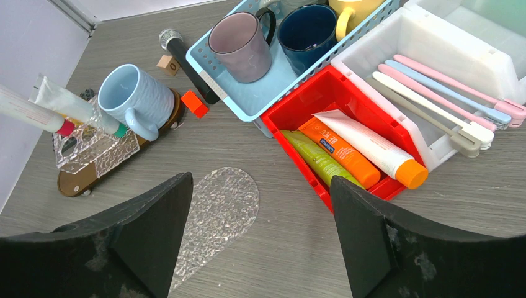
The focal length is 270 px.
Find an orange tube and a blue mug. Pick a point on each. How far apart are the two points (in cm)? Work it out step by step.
Orange tube: pixel (337, 147), depth: about 35.0 cm
Blue mug: pixel (136, 99), depth: about 43.1 cm
Gap in the image plane: about 31.2 cm
Depth gap = 43.1 - 35.0 = 8.1 cm
Total distance = sqrt(gap in the image plane^2 + depth gap^2) = sqrt(31.2^2 + 8.1^2) = 32.2 cm
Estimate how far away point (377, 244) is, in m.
0.09
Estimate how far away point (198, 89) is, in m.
0.51
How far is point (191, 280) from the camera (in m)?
0.39
